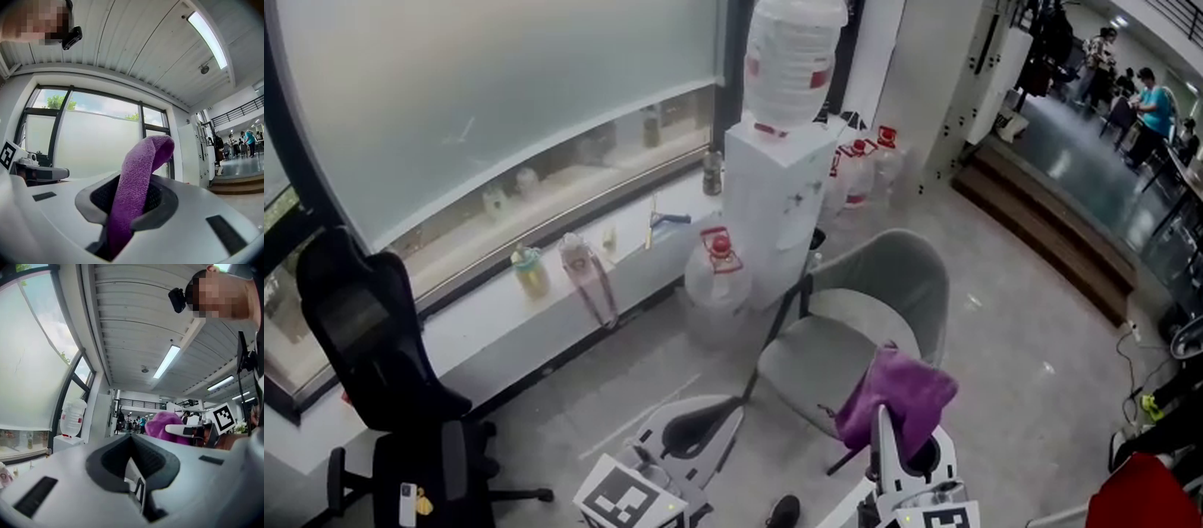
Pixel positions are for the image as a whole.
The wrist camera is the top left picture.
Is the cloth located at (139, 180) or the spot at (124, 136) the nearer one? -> cloth located at (139, 180)
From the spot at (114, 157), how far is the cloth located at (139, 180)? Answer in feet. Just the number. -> 4.5
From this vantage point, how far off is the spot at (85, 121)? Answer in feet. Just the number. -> 4.2
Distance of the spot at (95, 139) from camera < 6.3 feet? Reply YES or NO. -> YES
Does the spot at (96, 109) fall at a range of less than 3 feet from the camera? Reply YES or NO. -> NO
